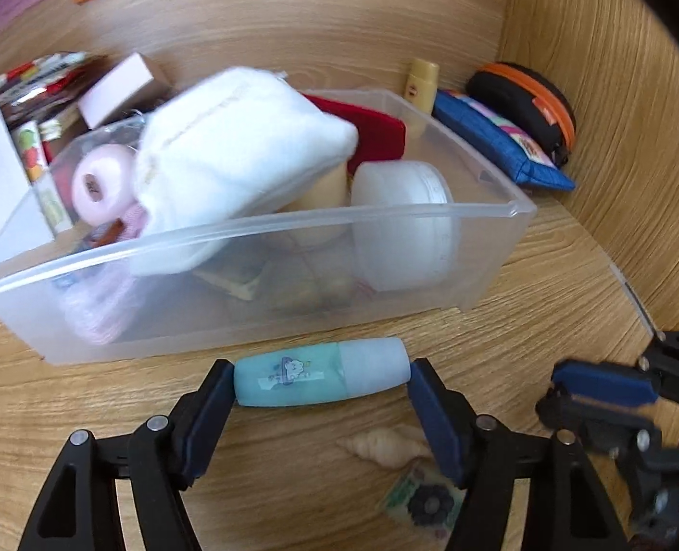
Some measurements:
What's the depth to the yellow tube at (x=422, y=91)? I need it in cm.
28.6 centimetres
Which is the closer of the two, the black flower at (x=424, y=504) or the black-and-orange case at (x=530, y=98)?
the black flower
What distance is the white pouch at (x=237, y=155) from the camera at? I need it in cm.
9.3 centimetres
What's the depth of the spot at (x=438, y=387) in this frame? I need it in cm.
9.6 centimetres
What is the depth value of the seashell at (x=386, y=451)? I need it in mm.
101 millimetres
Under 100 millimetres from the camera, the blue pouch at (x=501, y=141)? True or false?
false
